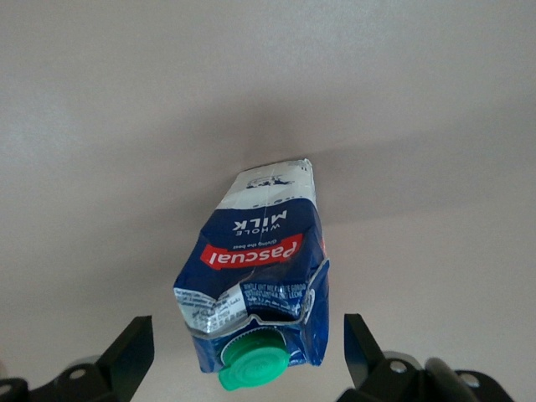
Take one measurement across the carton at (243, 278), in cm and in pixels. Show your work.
Physical span ~ 8.3 cm
Edge pixels: (173, 291), (329, 263)
Apparent span = sqrt((329 - 173)**2 + (291 - 263)**2) = 158 px
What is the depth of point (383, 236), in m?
0.349
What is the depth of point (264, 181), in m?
0.272
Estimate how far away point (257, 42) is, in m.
0.283
